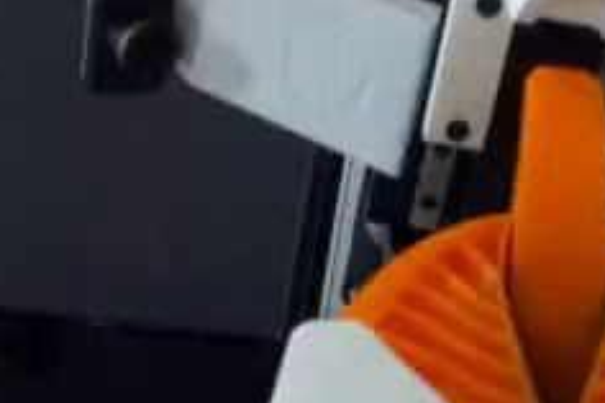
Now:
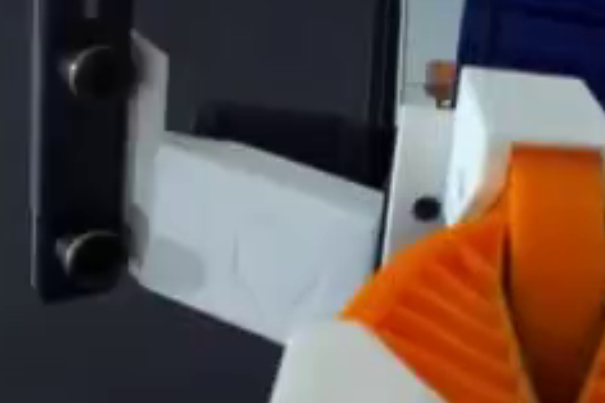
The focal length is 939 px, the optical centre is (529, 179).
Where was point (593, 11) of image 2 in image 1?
out of view
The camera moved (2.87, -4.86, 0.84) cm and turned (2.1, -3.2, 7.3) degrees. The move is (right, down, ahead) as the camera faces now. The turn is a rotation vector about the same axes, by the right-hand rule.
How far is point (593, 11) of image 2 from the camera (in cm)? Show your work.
Match in image 1: out of view, so can't triangulate
Depth by eye ≈ 152.5 cm
